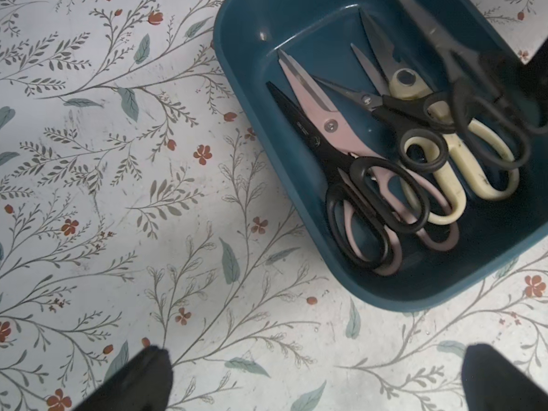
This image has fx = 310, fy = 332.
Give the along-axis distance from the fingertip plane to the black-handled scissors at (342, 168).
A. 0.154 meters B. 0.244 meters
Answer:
A
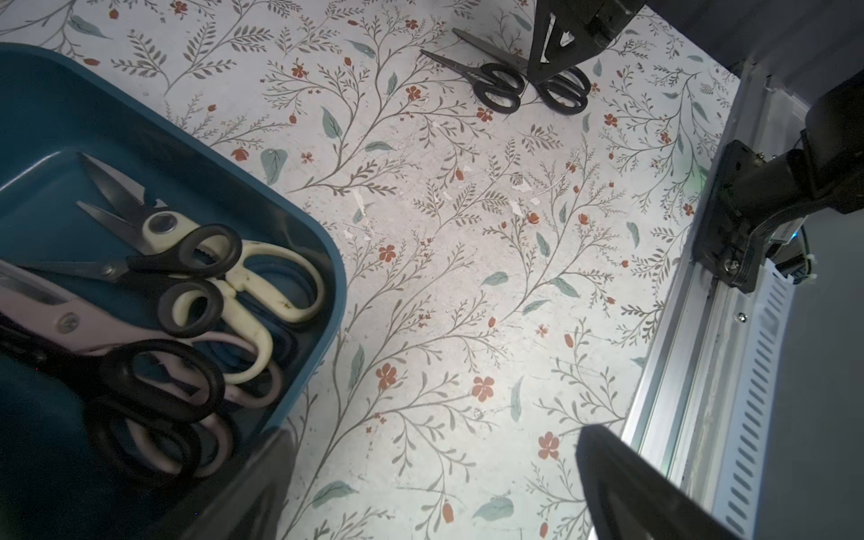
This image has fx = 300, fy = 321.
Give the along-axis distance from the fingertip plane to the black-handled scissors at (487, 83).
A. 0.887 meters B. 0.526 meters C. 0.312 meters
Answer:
C
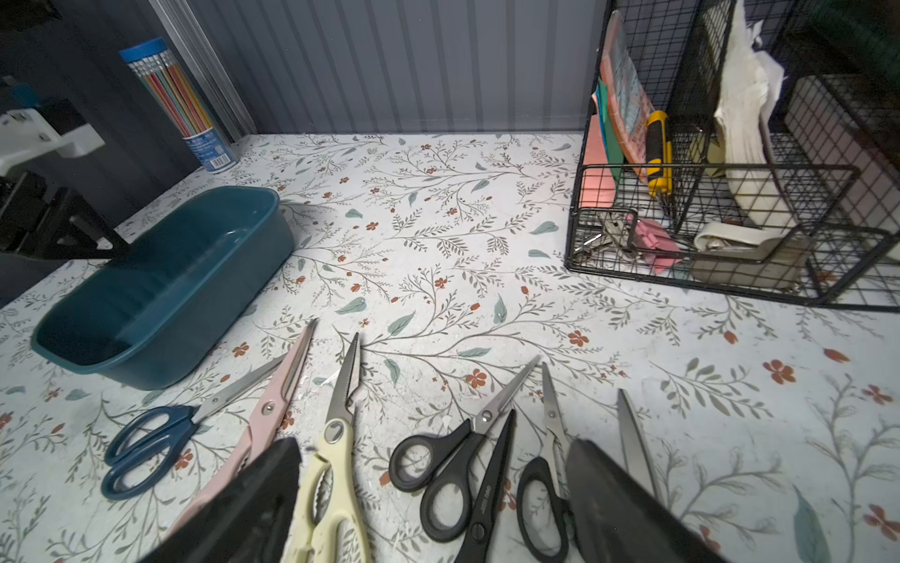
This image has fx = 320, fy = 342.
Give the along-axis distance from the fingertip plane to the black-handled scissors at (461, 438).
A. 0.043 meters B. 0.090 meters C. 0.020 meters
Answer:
B
